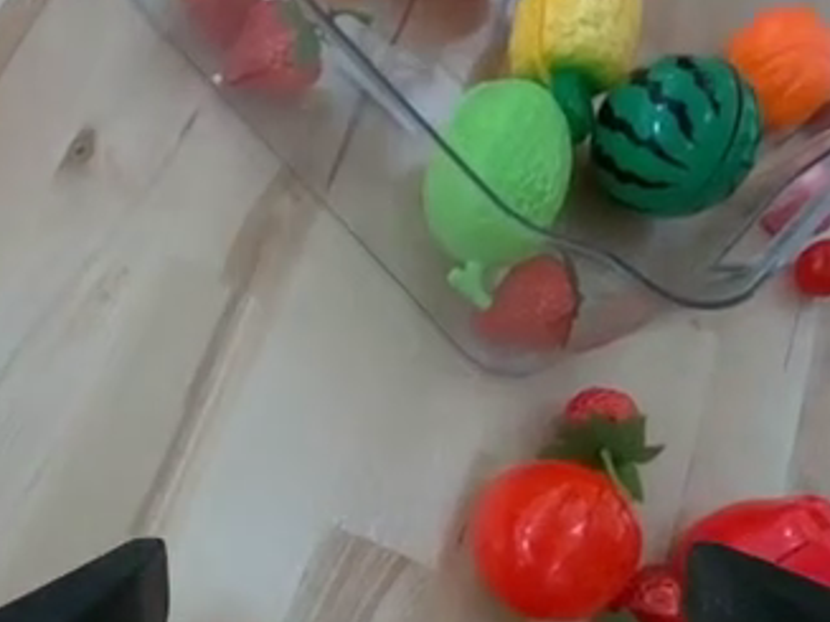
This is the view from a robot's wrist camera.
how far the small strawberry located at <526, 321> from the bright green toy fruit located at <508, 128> roughly 6.7 centimetres
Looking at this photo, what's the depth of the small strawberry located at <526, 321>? roughly 29.5 centimetres
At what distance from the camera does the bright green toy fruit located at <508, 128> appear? roughly 28.2 centimetres
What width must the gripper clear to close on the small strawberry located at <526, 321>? roughly 3.1 centimetres
